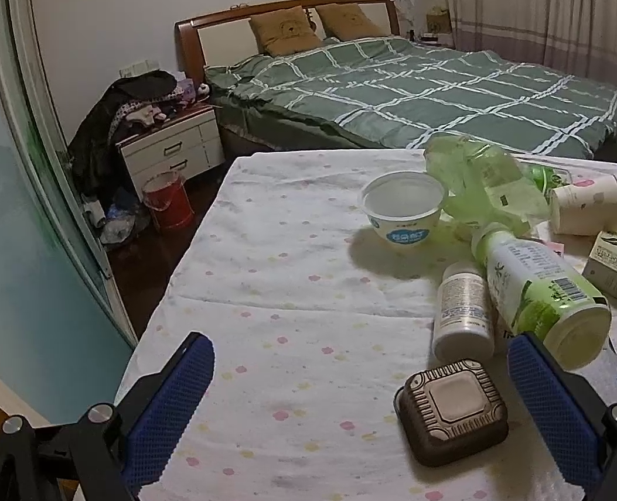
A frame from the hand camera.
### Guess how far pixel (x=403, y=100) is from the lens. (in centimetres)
134

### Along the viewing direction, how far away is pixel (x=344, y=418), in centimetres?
24

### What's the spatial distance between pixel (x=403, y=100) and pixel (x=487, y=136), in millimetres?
496

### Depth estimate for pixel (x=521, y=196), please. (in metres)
0.28

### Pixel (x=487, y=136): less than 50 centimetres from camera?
No

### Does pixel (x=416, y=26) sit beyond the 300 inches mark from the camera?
No

